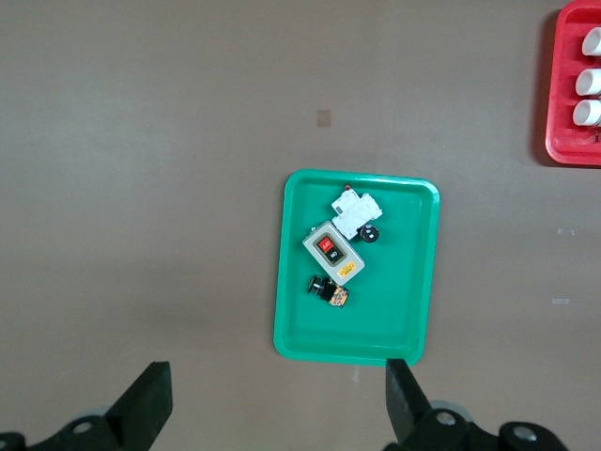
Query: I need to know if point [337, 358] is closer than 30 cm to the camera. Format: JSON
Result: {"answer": false}
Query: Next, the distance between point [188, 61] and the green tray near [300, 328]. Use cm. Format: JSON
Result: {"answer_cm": 50.3}
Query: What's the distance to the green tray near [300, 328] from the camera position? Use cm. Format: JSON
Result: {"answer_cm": 65.6}
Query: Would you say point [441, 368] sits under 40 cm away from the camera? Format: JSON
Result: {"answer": false}
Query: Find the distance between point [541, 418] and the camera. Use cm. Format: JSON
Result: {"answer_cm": 67.4}
